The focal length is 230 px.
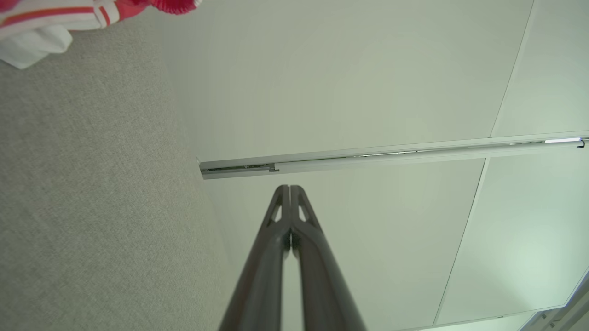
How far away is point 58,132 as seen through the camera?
15.2 cm

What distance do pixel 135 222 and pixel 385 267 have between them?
1101 mm

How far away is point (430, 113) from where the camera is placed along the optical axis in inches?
28.63

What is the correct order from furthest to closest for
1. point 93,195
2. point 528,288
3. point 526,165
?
point 528,288 → point 526,165 → point 93,195

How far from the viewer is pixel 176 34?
57.6 centimetres

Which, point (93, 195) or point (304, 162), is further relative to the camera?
point (304, 162)

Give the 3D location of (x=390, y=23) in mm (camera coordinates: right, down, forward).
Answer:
(261, -416, 597)

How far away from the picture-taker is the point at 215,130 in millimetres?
710

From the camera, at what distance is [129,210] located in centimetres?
21.4

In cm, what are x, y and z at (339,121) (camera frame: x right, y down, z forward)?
(14.3, -17.5, 72.1)

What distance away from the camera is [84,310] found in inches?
6.17

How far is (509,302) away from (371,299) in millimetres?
936

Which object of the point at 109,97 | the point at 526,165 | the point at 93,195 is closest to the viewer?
the point at 93,195

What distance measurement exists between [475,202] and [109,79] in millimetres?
1201

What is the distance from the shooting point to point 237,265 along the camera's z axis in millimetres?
968

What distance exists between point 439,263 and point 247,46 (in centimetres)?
123.3

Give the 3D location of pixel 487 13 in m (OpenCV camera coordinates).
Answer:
(0.541, -0.459, 0.595)

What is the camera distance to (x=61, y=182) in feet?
0.50

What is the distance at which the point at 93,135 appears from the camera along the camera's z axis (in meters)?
0.18

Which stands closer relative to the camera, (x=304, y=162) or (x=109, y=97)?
(x=109, y=97)

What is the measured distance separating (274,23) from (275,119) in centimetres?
25.6

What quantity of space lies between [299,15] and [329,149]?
392 mm
